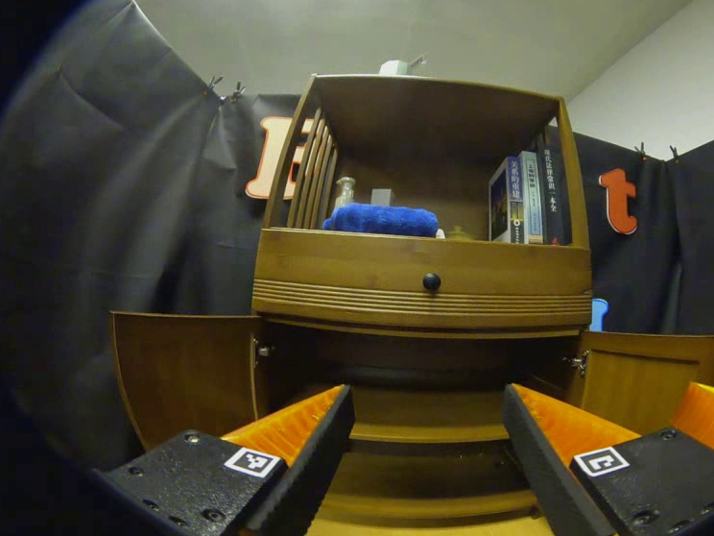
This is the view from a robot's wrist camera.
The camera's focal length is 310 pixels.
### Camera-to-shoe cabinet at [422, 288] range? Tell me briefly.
42.1 centimetres.

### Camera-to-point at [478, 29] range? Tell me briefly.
105.7 centimetres.

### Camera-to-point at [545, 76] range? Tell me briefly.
123.0 centimetres.

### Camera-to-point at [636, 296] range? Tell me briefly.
67.9 centimetres.

